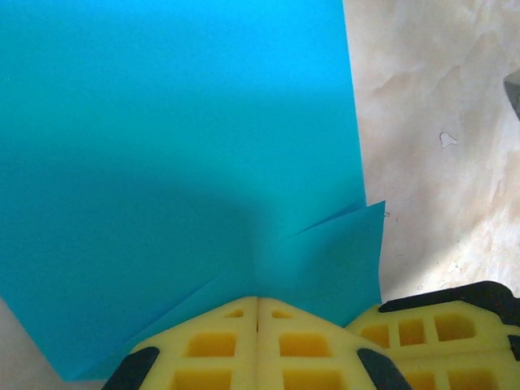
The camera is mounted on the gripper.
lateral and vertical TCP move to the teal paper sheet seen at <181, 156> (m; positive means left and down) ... [+0.02, -0.05]
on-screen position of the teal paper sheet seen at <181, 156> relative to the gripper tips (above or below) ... above
